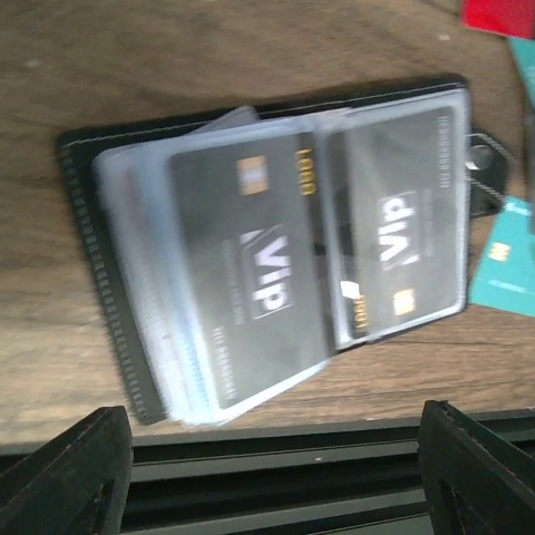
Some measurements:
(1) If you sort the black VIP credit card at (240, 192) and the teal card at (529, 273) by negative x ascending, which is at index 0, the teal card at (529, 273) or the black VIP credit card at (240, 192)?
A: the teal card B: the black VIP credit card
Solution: A
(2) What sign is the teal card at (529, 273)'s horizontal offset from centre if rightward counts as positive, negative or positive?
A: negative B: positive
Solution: B
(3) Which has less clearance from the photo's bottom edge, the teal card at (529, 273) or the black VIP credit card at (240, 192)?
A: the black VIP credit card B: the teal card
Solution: B
